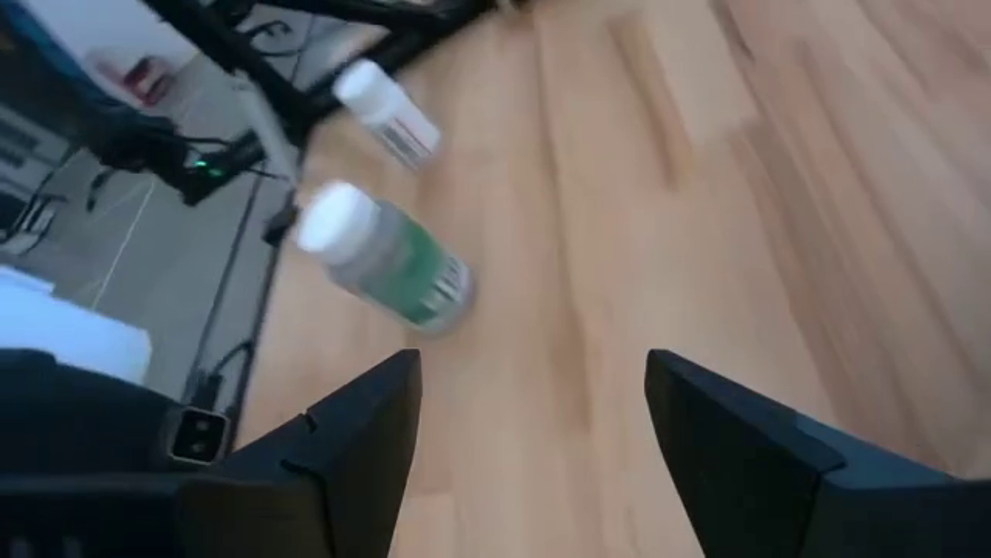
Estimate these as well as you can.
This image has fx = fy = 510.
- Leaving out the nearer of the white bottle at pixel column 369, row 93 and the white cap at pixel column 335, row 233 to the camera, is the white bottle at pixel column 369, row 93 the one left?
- yes
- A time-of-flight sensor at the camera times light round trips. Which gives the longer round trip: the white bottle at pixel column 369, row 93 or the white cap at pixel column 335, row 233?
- the white bottle
